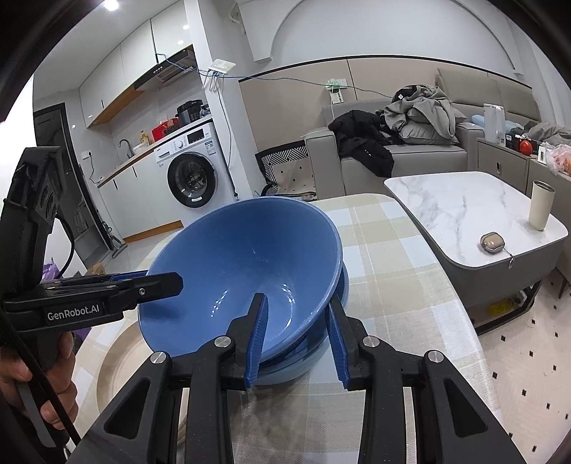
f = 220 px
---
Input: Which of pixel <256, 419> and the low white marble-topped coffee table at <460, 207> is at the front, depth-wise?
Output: pixel <256, 419>
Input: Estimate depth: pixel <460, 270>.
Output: 40.5 cm
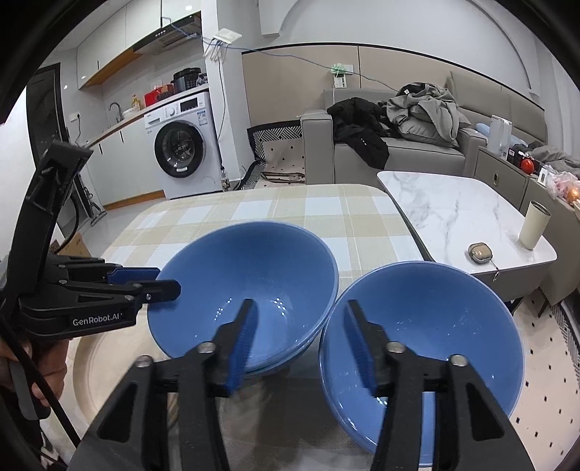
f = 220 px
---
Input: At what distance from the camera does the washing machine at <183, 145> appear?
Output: 167.0 cm
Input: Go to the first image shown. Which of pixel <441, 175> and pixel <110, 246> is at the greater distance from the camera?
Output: pixel <110, 246>
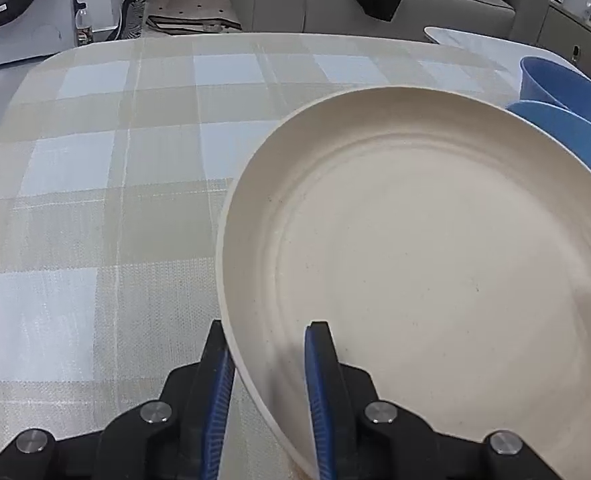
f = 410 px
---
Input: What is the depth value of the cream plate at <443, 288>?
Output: 17.6 cm
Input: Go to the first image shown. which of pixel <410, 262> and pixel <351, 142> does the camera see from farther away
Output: pixel <351, 142>
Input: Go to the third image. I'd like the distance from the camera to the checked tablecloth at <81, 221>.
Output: 32.2 cm
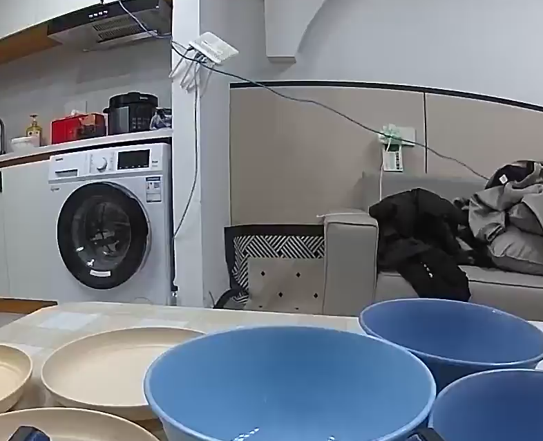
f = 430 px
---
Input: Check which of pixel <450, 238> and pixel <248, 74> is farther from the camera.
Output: pixel <248, 74>
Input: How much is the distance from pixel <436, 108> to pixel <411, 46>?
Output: 41.4 cm
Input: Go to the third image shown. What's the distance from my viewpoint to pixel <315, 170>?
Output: 19.4 cm
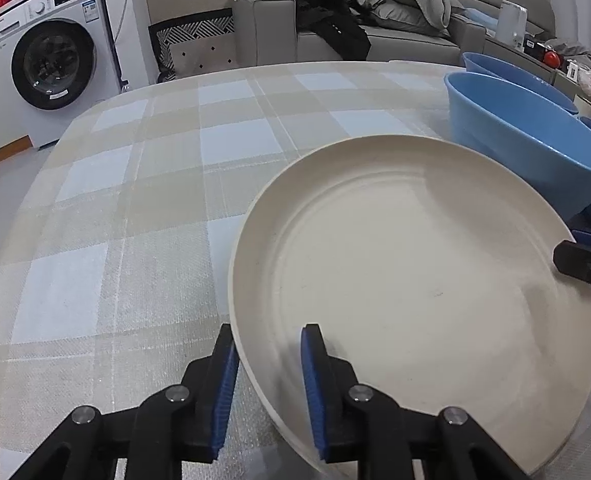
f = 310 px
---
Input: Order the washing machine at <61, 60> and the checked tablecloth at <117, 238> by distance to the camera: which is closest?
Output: the checked tablecloth
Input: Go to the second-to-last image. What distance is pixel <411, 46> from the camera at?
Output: 237.0 cm
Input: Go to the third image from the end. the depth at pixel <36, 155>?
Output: 37.3 cm
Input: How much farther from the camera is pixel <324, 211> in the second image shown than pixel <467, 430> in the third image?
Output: 34.9 cm
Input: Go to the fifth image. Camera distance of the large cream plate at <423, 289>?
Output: 19.0 cm
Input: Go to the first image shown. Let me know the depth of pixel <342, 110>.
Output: 180.9 cm
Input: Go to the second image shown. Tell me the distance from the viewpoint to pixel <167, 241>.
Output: 44.3 cm
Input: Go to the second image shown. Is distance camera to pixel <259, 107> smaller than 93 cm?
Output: no
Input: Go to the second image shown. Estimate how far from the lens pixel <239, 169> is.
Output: 181.4 cm
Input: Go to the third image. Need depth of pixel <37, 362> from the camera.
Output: 23.2 cm
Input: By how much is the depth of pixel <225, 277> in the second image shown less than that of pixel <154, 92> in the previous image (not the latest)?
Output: 234.8 cm
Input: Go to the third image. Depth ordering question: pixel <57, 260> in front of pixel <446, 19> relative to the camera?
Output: yes
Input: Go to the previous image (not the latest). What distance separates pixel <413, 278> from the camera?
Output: 162.1 cm
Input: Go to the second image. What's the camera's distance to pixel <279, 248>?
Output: 25.4 cm
